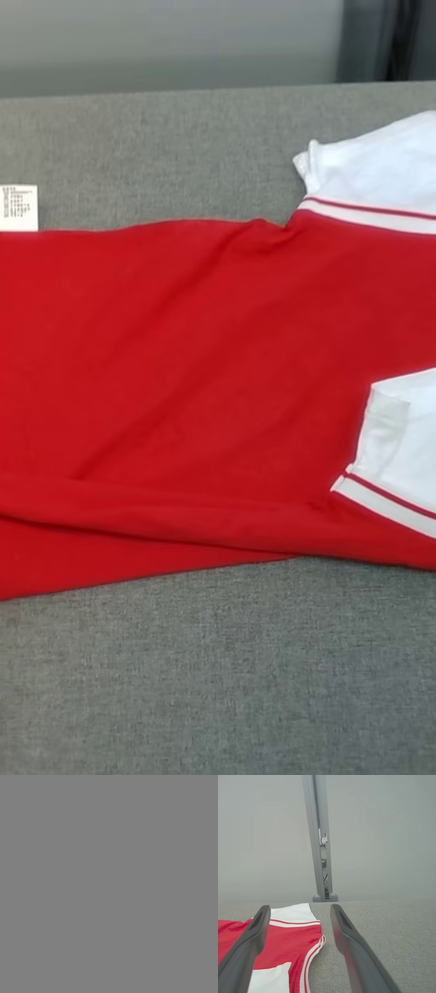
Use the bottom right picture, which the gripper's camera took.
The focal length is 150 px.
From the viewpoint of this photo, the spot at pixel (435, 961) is 22.6 centimetres away.
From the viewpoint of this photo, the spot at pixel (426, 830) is 58.1 centimetres away.
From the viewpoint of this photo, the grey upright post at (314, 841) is 60.8 centimetres away.
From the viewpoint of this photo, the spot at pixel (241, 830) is 58.4 centimetres away.
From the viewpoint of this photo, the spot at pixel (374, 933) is 27.9 centimetres away.
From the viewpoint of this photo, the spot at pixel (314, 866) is 64.5 centimetres away.
